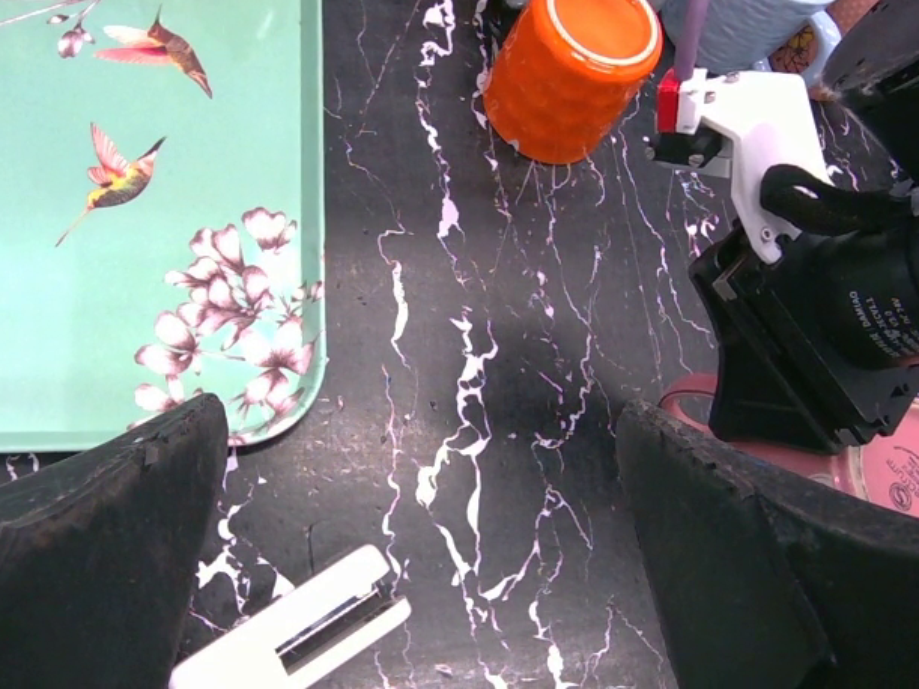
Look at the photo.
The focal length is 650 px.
The mug at (772,0), as compared with the green tray at (27,343), is found further to the right in the image.
The green tray at (27,343) is the target; the vertical direction the mug at (772,0) needs to travel in the image is down.
